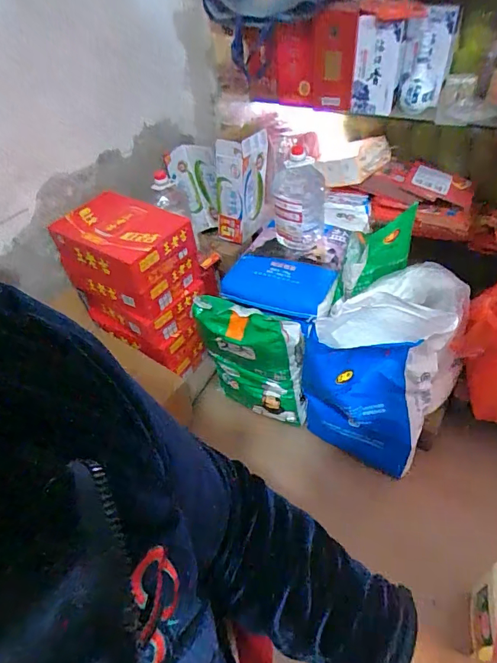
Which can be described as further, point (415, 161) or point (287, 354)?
point (415, 161)

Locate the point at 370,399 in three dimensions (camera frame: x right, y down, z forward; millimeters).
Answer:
(340, 190, 1188)

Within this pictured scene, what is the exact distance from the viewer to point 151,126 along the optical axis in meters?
2.004

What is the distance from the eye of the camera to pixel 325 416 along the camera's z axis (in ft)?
4.530

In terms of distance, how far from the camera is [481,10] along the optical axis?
1196 mm

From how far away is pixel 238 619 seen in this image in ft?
1.141

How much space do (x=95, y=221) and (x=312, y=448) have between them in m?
1.098

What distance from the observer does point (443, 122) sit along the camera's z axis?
1.459 meters

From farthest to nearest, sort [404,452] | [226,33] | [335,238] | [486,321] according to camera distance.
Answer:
[226,33]
[335,238]
[404,452]
[486,321]

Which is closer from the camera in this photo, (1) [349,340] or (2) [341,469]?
(1) [349,340]

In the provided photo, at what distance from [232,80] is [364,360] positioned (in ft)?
4.459

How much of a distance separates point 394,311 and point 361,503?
0.709 meters

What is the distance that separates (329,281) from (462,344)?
42.6 centimetres

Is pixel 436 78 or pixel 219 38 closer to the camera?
pixel 436 78

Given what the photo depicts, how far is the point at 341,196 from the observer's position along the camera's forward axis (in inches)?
67.38

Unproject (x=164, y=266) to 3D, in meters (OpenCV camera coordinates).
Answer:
(-0.263, -0.203, 1.340)

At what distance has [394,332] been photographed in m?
1.180

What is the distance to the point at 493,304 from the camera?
1157 millimetres

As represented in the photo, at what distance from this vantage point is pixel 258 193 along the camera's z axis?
171.8 cm

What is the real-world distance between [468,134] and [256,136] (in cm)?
76.0

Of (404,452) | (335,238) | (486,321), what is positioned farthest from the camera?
(335,238)

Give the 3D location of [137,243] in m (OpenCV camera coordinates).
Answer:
(-0.348, -0.275, 1.338)

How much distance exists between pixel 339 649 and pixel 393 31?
1.560 m
